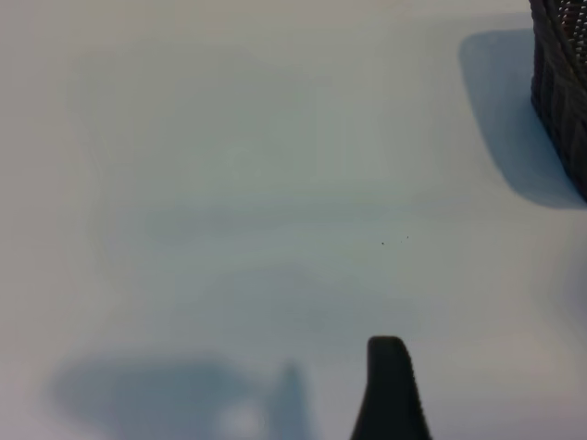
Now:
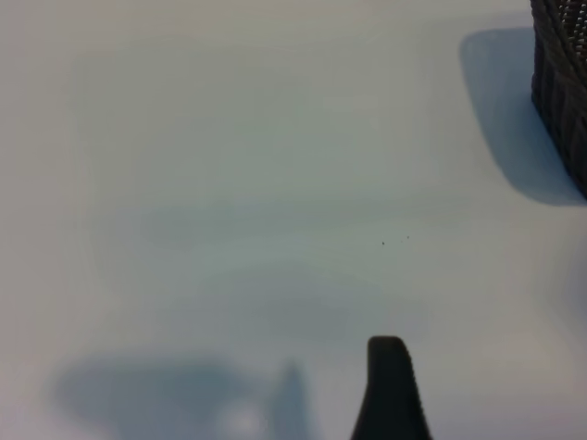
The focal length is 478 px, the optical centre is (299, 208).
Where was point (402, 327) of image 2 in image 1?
[400, 327]
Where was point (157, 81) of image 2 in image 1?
[157, 81]
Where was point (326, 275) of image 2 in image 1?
[325, 276]
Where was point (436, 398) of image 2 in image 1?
[435, 399]
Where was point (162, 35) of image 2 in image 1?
[162, 35]
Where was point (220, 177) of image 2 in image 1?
[220, 177]
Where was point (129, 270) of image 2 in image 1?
[128, 269]
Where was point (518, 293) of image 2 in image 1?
[517, 294]
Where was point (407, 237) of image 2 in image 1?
[407, 238]
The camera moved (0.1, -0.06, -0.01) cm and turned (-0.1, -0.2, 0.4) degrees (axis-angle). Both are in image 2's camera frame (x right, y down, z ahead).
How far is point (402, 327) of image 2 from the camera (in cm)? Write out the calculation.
Match in image 1: (400, 327)
Lens distortion: small
Without the rotation = (400, 327) rotated by (0.1, 0.2, -0.4) degrees = (403, 325)
Disparity in y = 325 - 327 = -2 px, too small to triangulate
Estimated depth ≈ 30.0 cm
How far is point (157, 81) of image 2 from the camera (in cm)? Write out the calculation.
Match in image 1: (157, 81)
Lens distortion: small
Without the rotation = (157, 81) rotated by (0.1, 0.2, -0.4) degrees = (158, 81)
Disparity in x = 158 - 157 = 1 px, too small to triangulate
Estimated depth ≈ 40.4 cm
